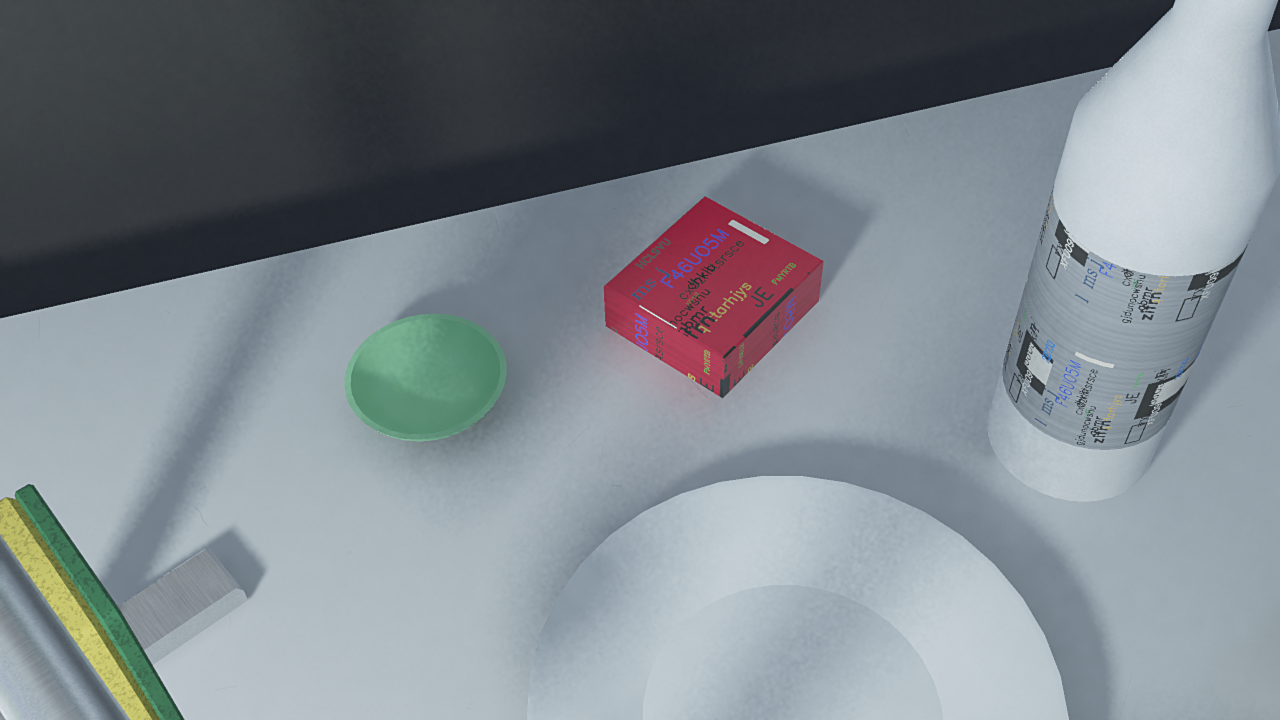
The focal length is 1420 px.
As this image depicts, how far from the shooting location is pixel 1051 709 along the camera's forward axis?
561mm

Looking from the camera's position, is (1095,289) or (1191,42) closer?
(1191,42)

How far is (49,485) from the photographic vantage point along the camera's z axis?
2.170 ft

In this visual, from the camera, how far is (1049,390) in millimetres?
603

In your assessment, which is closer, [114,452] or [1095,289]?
[1095,289]

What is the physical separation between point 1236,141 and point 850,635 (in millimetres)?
250

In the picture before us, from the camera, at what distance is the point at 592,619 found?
594 millimetres

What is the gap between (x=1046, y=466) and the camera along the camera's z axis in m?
0.636

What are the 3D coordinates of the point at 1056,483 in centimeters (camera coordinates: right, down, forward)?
(18.8, 5.6, 64.1)

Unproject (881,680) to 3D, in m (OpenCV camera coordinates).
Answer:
(0.100, 0.132, 0.587)

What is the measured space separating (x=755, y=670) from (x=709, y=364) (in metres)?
0.153

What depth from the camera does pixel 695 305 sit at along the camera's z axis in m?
0.685

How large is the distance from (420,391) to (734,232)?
17.5cm

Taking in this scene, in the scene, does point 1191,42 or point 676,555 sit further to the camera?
point 676,555

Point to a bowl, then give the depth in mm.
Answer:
[425, 377], 694 mm

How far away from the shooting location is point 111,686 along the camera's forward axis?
1.332 ft

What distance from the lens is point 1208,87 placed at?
1.590 ft

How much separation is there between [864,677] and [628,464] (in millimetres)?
149
